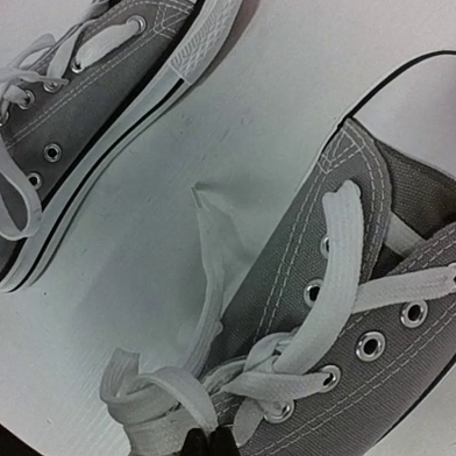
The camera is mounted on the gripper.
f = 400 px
Q: Please give the horizontal and the vertical move that line up the jaws with the shoe at pixel (58, 115). Round it.
A: 8 centimeters to the left and 6 centimeters up.
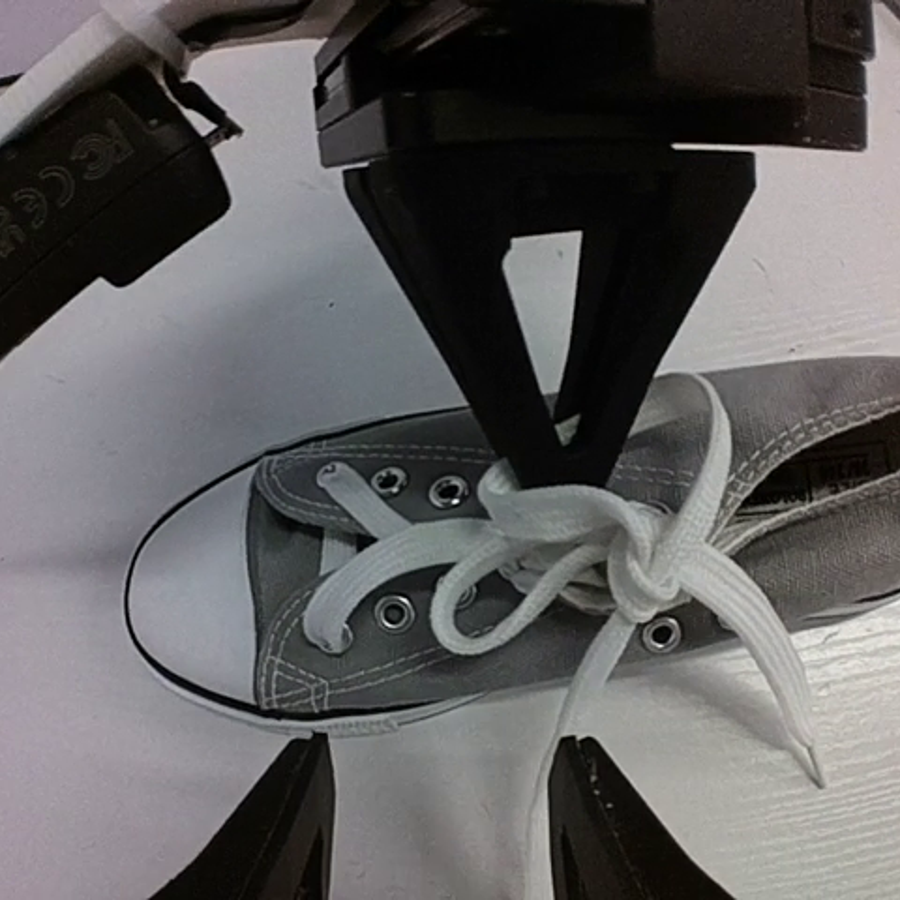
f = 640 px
Q: Please give the horizontal and the vertical move that line up the jaws with the shoe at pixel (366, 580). Round it.
A: 2 centimeters to the left and 0 centimeters up.
